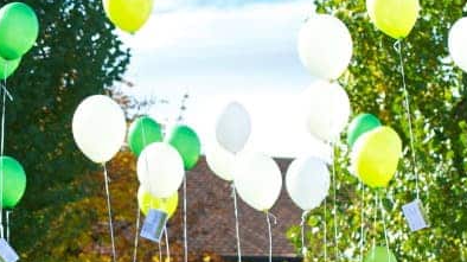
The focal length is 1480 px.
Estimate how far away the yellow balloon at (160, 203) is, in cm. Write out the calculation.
Edge pixels: (137, 200), (178, 204)
True size ≈ 34.1 cm
Size in the image = √((178 - 137)² + (204 - 200)²) = 41 px
Distance from the camera = focal length × true size / size in the image = 1480 × 34.1 / 41 = 1230.9 cm
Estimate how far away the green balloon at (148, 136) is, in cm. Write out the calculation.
Edge pixels: (128, 147), (161, 125)
True size ≈ 32.6 cm
Size in the image = √((161 - 128)² + (147 - 125)²) = 40 px
Distance from the camera = focal length × true size / size in the image = 1480 × 32.6 / 40 = 1206.2 cm
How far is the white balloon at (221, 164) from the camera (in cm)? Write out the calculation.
Edge pixels: (205, 151), (235, 172)
True size ≈ 30.9 cm
Size in the image = √((235 - 205)² + (172 - 151)²) = 37 px
Distance from the camera = focal length × true size / size in the image = 1480 × 30.9 / 37 = 1236.0 cm
